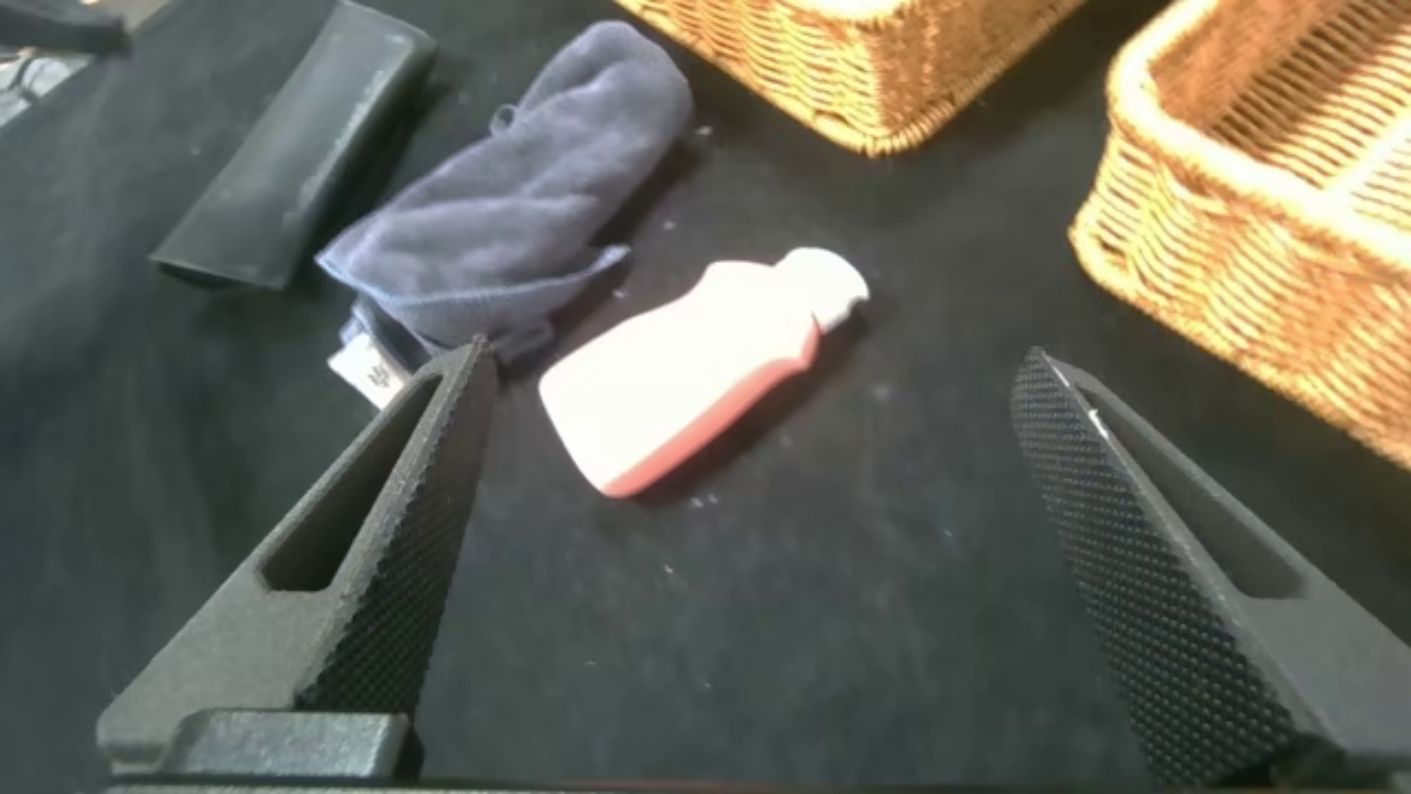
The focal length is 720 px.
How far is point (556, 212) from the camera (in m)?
0.28
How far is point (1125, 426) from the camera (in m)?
0.10
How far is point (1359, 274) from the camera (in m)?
0.17
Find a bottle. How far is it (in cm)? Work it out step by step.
Pixel: (653, 387)
Edge pixels: (567, 447), (844, 262)
Apparent size = sqrt((844 - 567)**2 + (447 - 262)**2) = 333 px
Actual size ~ 11.5 cm
Depth = focal length * actual size / apparent size = 720 * 11.5 / 333 = 24.9 cm
